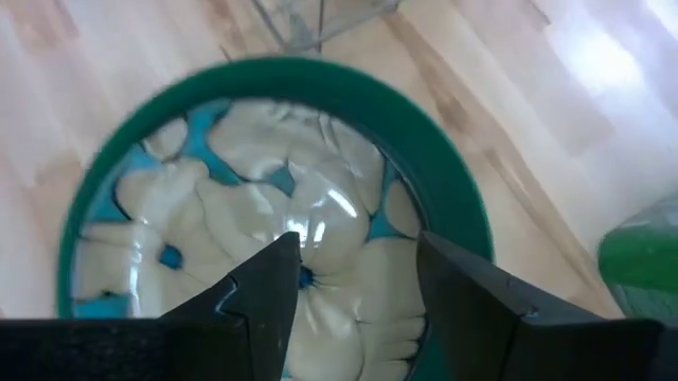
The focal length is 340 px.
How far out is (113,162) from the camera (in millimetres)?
212

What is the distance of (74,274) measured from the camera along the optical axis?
0.668ft

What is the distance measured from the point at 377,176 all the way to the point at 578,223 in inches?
6.14

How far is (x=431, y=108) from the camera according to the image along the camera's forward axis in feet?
0.85

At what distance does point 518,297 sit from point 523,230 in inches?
8.04

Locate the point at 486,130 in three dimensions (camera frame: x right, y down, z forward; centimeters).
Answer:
(11.2, -4.2, 25.7)

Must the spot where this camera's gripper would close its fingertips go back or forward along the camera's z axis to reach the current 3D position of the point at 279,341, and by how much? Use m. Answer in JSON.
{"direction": "back", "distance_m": 0.030}

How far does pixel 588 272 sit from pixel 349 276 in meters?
0.17

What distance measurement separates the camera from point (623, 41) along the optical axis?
0.27 metres

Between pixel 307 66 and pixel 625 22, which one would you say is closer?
pixel 307 66

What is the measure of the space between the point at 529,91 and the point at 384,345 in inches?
8.41

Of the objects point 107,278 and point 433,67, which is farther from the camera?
point 433,67

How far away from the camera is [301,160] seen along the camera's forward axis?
220 millimetres

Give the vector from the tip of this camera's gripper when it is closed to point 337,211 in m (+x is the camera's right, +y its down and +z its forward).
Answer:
(-0.010, -0.004, 0.105)

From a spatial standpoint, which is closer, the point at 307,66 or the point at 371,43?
the point at 307,66

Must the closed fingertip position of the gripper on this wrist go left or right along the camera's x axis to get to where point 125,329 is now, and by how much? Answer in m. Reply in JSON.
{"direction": "left", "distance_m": 0.032}

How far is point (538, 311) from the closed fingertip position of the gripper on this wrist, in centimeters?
5.5

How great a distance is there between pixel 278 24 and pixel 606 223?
287mm

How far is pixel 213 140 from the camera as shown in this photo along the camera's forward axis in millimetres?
221

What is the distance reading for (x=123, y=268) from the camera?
0.696 feet

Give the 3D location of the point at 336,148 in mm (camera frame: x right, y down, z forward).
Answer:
(0, -24, 215)

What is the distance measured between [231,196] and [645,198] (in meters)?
0.29

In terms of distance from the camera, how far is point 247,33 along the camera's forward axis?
270 mm

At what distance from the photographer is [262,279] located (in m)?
0.07

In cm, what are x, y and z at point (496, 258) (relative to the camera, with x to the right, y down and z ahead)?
(11.2, 5.0, 24.1)
